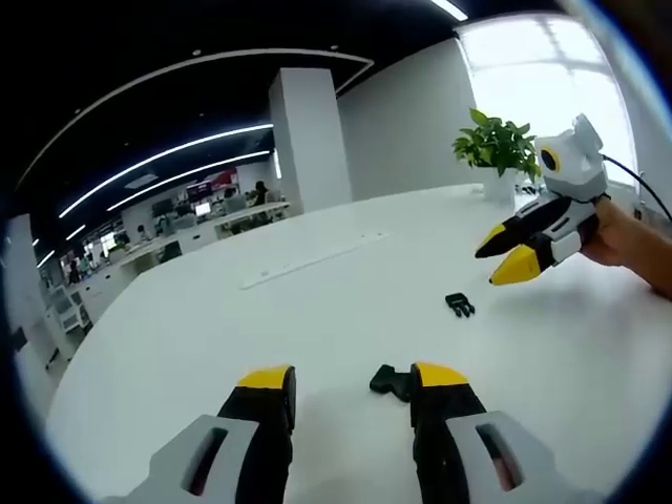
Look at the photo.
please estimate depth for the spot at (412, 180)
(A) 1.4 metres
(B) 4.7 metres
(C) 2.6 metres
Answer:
(C)
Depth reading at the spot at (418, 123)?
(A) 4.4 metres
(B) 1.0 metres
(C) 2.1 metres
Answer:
(C)
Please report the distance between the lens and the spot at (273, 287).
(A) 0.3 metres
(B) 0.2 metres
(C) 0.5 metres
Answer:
(A)
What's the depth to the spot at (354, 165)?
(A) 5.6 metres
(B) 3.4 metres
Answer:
(B)
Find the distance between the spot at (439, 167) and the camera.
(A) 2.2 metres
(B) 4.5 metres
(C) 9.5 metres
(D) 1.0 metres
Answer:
(A)
